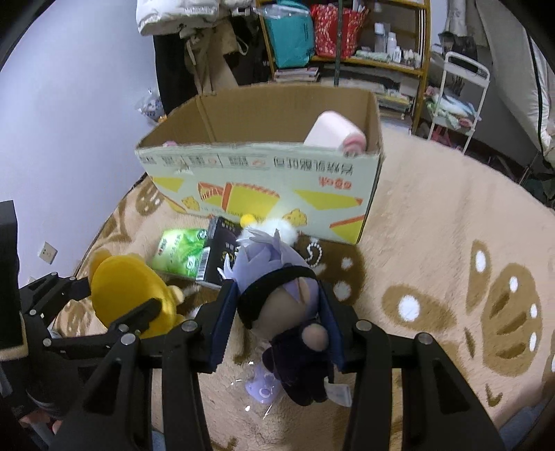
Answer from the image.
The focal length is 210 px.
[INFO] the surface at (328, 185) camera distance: 15.2 cm.
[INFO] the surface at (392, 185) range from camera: 24.4 cm.
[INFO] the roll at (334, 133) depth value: 20.1 cm.
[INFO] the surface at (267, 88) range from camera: 22.6 cm.
